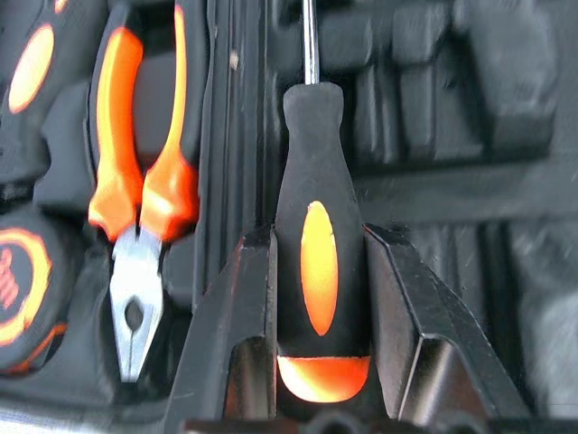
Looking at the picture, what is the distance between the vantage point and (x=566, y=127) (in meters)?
0.103

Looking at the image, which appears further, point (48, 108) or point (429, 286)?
point (48, 108)

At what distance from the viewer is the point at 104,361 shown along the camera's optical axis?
0.128 m

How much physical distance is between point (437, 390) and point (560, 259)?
0.199 ft

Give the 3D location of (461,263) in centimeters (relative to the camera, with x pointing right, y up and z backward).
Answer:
(5.2, -1.3, -10.7)

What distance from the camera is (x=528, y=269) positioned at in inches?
3.75

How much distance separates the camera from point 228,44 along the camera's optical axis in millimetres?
127

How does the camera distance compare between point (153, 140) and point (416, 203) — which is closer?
point (416, 203)

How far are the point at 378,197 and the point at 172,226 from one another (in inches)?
2.82

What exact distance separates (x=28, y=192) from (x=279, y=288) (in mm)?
137

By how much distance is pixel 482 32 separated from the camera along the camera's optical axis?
0.106m

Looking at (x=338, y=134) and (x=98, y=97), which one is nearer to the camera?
(x=338, y=134)

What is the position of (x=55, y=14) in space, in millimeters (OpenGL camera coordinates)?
(-107, 94, -162)

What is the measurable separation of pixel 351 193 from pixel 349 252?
0.015 meters

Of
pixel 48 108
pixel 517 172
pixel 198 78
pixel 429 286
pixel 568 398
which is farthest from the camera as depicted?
pixel 48 108

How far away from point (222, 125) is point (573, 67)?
0.107 metres

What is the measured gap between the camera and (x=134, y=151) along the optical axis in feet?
0.460

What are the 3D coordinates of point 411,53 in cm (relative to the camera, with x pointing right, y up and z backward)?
(3.9, 5.3, -11.3)

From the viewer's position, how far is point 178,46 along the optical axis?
0.440ft

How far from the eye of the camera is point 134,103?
0.147 m

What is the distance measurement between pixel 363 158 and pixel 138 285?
9.0 centimetres

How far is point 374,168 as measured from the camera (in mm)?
119

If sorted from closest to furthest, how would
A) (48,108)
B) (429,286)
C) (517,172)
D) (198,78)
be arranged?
1. (429,286)
2. (517,172)
3. (198,78)
4. (48,108)
